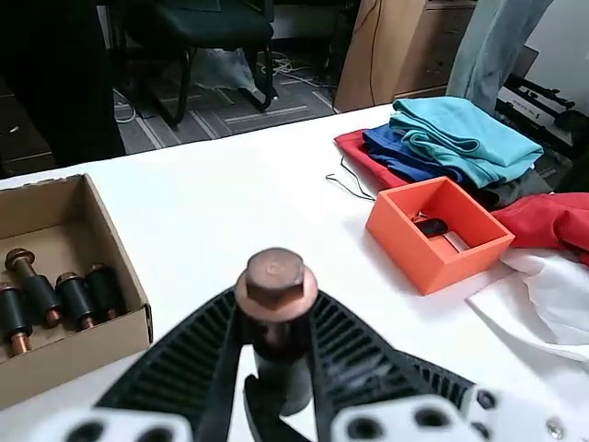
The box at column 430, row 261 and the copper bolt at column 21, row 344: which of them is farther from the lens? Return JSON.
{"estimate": "box"}
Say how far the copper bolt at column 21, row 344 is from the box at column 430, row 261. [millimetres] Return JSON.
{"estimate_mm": 332}
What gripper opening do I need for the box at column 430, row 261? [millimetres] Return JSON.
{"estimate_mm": 115}
